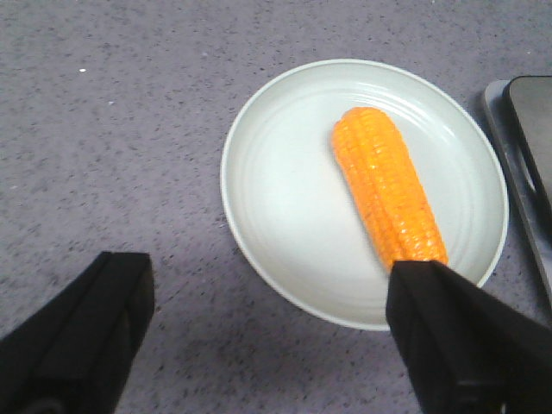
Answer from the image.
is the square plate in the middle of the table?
the plate is round, not square
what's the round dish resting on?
it's resting on a speckled grey surface.
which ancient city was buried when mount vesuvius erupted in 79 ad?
pompeii
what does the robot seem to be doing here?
picking up or placing toy corn
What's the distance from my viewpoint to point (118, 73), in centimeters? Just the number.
33.3
